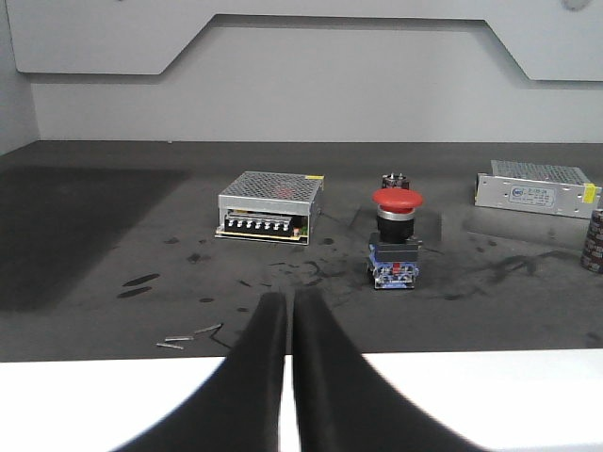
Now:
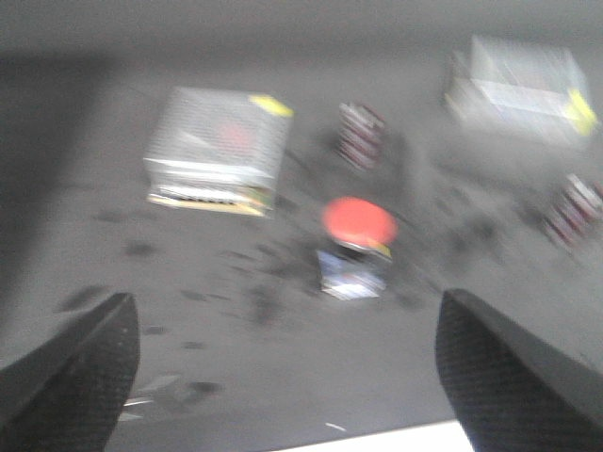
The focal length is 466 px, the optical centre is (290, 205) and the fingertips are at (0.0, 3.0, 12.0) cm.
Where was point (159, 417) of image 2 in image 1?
[198, 349]
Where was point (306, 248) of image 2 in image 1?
[350, 264]
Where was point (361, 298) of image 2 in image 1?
[406, 292]
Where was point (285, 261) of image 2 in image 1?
[331, 270]
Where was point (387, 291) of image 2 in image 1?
[431, 289]
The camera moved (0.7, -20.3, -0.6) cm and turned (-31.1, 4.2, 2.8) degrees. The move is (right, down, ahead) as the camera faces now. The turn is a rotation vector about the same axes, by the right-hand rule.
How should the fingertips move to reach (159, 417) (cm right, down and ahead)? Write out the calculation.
In image 1: (198, 349)
Lens distortion: small
Corrected for the turn = (198, 349) rotated by (31.1, -4.2, -2.8) degrees = (164, 95)
Parallax in y = 95 - 417 = -322 px
Pixels from centre = 95 - 205 = -110 px
Depth = (focal length · move down - pixels from centre · move ahead) / parallax = (466 · (-20.3) - (-110) · (-0.6)) / (-322) = (-9459.8 - 66) / (-322) = -9525.8 / (-322) = 29.6 cm
Right of the camera = (x - centre x) · depth / focal length = (159 - 290) · 29.6 / 466 = -8.3 cm
Down from the camera = (y - centre y) · depth / focal length = (417 - 205) · 29.6 / 466 = 13.5 cm
Offset = (right, down, depth) - fingertips = (-8.3, 13.5, 29.6) - (0.0, 3.0, 12.0) = (-8.3, 10.5, 17.6) cm
Would closing now pinch that exact spot? no
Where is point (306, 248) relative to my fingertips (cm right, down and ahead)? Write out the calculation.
In image 1: (350, 264)
Lens distortion: small
Corrected for the turn = (350, 264) rotated by (31.1, -4.2, -2.8) degrees = (315, -3)
Parallax in y = -3 - 248 = -251 px
Pixels from centre = -3 - 205 = -208 px
Depth = (focal length · move down - pixels from centre · move ahead) / parallax = (466 · (-20.3) - (-208) · (-0.6)) / (-251) = (-9459.8 - 124.8) / (-251) = -9584.6 / (-251) = 38.2 cm
Right of the camera = (x - centre x) · depth / focal length = (306 - 290) · 38.2 / 466 = 1.3 cm
Down from the camera = (y - centre y) · depth / focal length = (248 - 205) · 38.2 / 466 = 3.5 cm
Offset = (right, down, depth) - fingertips = (1.3, 3.5, 38.2) - (0.0, 3.0, 12.0) = (1.3, 0.5, 26.2) cm
Would closing now pinch that exact spot? no
